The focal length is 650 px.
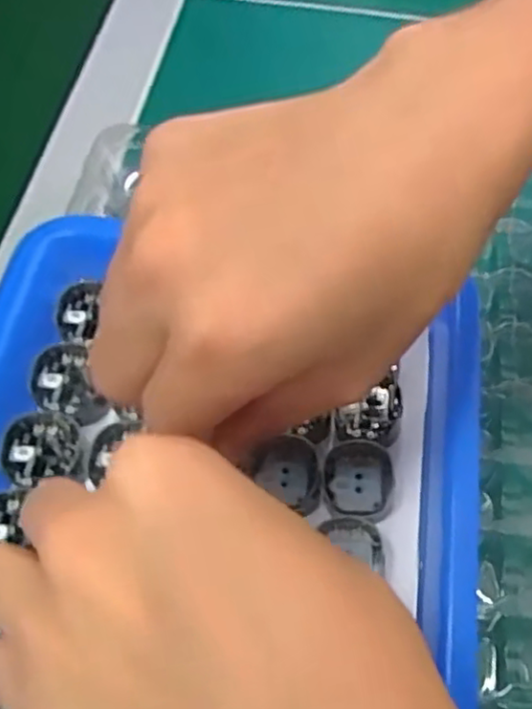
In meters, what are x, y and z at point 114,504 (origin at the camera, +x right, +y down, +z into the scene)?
(-0.029, 0.031, 0.134)

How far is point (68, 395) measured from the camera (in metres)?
0.253

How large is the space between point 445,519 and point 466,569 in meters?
0.020

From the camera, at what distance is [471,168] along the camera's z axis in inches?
6.33

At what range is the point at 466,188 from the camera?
0.161m

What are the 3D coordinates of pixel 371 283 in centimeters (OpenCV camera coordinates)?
(2.6, -1.5, 15.7)

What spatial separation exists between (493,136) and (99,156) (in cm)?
22.7

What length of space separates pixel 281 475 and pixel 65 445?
0.239 feet

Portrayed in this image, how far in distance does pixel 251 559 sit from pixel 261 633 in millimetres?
16

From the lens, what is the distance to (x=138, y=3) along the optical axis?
49.2cm

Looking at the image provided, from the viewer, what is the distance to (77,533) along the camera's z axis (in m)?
0.135

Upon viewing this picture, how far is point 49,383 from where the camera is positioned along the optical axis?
0.256 meters

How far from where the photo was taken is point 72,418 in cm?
24.8

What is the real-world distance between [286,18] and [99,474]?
341 mm

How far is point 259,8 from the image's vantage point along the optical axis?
0.467m

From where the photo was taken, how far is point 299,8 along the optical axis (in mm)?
465

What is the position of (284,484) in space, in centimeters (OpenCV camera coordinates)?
(0.7, 4.7, 22.5)
